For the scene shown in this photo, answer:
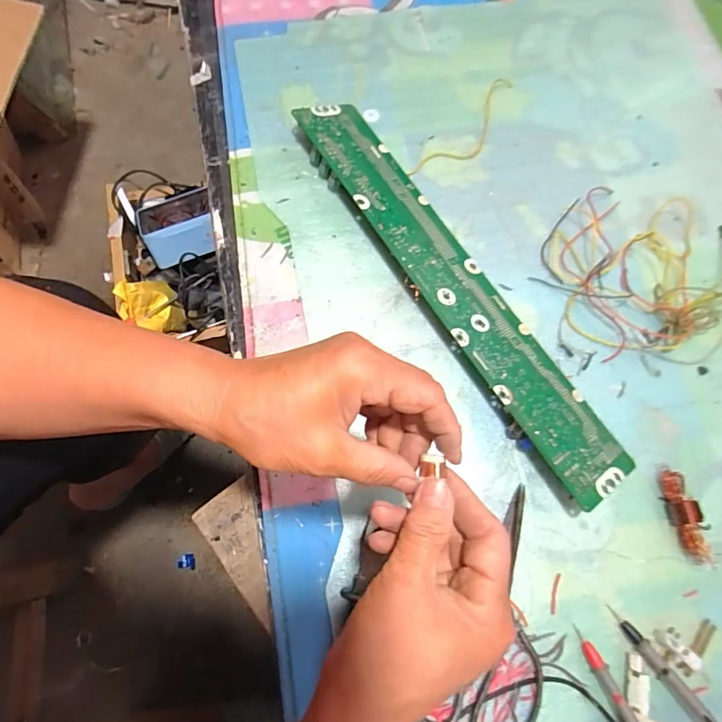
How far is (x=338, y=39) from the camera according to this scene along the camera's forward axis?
23.95 inches

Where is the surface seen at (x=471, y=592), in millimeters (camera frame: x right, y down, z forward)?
(52, 109, 220)

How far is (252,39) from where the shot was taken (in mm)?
600

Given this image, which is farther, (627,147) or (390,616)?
(627,147)

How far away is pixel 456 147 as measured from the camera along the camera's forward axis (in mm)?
555

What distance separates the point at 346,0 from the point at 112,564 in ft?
2.785

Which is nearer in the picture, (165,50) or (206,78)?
(206,78)

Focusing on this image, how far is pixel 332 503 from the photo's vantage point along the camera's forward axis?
422 mm

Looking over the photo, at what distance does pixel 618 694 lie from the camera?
370 millimetres

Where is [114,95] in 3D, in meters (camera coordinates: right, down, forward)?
(-0.499, -0.538, 0.940)

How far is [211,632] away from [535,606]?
0.449 meters

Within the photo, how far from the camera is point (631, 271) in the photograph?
50.4 cm

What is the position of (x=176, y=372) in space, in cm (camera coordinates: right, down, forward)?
(-9.5, 0.6, 23.9)

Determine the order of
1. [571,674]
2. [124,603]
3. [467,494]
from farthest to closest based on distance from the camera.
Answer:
1. [124,603]
2. [571,674]
3. [467,494]

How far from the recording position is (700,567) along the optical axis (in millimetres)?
412

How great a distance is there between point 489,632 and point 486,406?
0.864 ft

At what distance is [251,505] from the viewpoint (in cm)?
43.6

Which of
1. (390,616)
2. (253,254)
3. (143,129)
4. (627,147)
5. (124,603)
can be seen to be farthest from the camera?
(143,129)

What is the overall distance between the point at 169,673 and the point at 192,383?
57.2cm

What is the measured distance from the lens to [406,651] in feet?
0.663

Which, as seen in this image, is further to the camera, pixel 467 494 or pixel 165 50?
pixel 165 50

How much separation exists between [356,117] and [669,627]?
600mm

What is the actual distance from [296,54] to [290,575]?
24.06 inches
